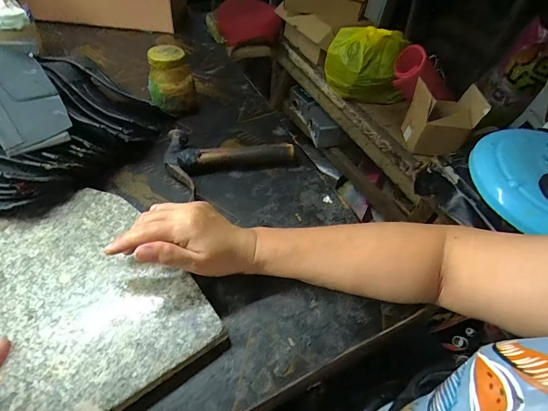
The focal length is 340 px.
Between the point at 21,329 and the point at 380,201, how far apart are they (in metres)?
1.095

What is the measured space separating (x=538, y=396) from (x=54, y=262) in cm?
42.3

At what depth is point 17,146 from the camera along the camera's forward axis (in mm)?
385

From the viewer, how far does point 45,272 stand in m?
0.347

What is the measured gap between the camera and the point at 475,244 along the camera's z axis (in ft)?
1.039

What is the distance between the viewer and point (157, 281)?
35.1 cm

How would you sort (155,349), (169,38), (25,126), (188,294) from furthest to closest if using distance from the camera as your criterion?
(169,38)
(25,126)
(188,294)
(155,349)

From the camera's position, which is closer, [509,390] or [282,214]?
[509,390]

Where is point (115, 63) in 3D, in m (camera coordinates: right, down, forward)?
(-0.318, -0.285, 0.681)

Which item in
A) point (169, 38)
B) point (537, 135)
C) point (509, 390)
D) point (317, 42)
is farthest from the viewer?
point (317, 42)

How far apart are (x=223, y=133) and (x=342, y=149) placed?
2.623 feet

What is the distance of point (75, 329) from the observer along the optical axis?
0.313m

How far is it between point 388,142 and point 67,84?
82.8 centimetres

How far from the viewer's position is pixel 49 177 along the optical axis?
39.3cm

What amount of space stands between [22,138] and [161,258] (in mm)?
245

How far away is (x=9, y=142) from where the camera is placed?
387 millimetres

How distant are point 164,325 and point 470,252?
0.972 ft

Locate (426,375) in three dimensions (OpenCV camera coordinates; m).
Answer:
(0.172, 0.193, 0.379)

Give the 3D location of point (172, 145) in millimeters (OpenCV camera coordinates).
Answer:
(-146, -86, 485)

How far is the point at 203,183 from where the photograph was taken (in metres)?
0.462

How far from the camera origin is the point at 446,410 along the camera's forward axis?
24.5cm

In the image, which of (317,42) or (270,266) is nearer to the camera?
(270,266)

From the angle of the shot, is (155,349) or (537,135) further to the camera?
(537,135)
